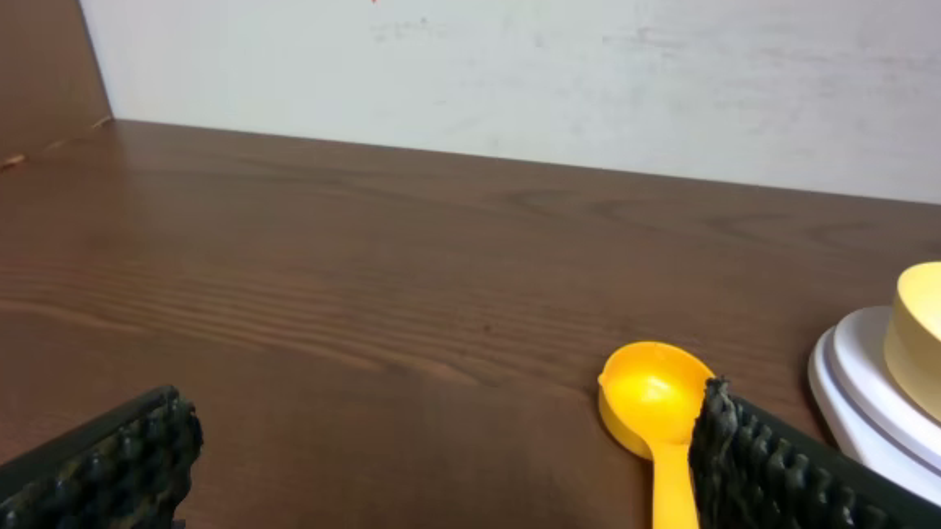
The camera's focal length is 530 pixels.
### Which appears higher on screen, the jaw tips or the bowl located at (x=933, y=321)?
the bowl located at (x=933, y=321)

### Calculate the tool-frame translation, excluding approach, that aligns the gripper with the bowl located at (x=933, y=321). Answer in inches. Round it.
9 inches to the right and 3 inches down

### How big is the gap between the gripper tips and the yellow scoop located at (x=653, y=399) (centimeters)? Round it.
about 26 centimeters

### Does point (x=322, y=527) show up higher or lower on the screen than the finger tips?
lower

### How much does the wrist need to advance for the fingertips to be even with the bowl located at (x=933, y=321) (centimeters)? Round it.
about 14 centimeters

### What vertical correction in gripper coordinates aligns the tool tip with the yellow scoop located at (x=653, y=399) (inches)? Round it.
6 inches down

